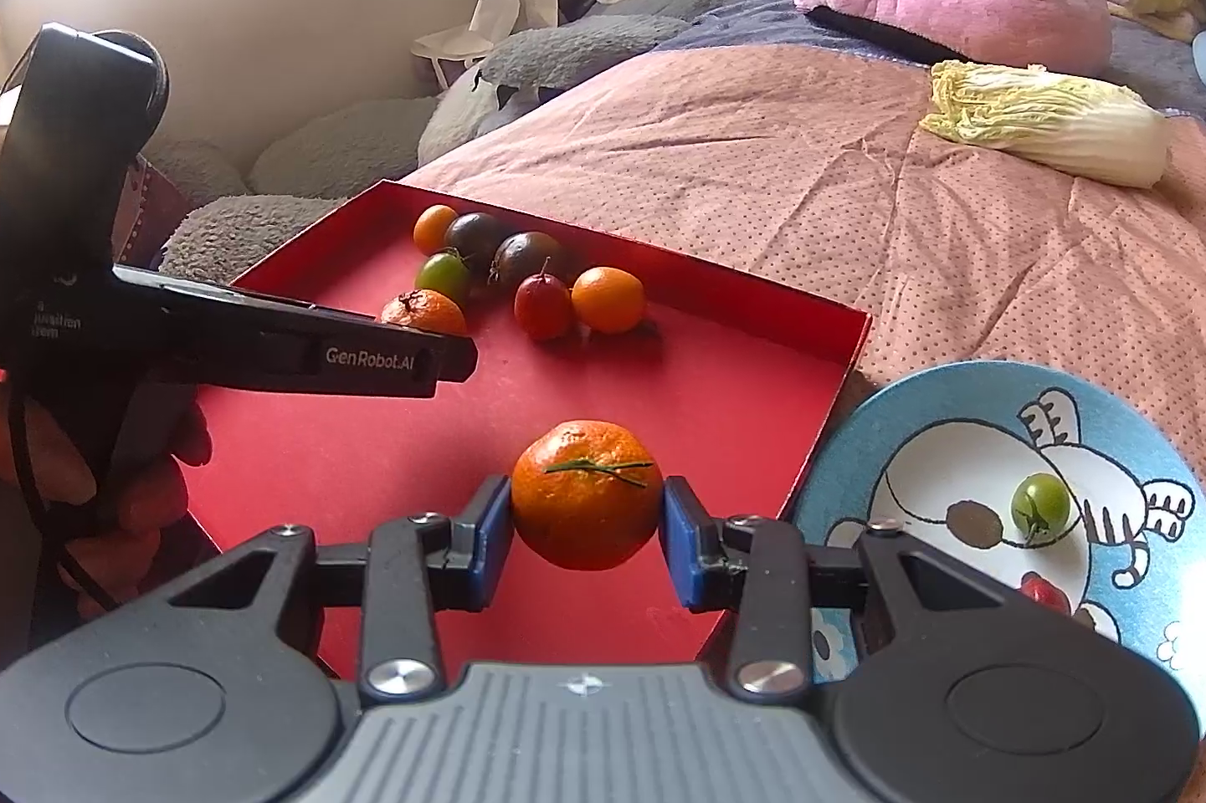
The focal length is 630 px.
Getting the red tray @ [735, 384] to the red fruit @ [544, 309] means moving it which way on screen, right or left? Return JSON. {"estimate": "left"}
What is the depth of the red tray @ [735, 384] relative to the green tomato @ [1041, 505], as seen from the camera: farther or closer? Return JSON. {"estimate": "farther"}
From the camera's view, does the red tray @ [735, 384] sit to the right or to the left of the green tomato @ [1041, 505]? Return JSON. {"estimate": "left"}
When the blue cartoon plate @ [934, 452] is moved to the red tray @ [735, 384], does it go right or left in the photo? Return JSON. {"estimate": "left"}
Which vertical direction in the frame gets the blue cartoon plate @ [934, 452] over to the red fruit @ [544, 309]? Return JSON. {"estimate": "up"}
Does the red fruit @ [544, 309] measure less than 7 cm in width? Return JSON. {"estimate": true}
From the red fruit @ [544, 309], is the green tomato @ [1041, 505] down or up in the frame? Return JSON. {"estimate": "down"}
Looking at the frame, which way is the green tomato @ [1041, 505] from the red tray @ [735, 384], up or down? Return JSON. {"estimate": "down"}
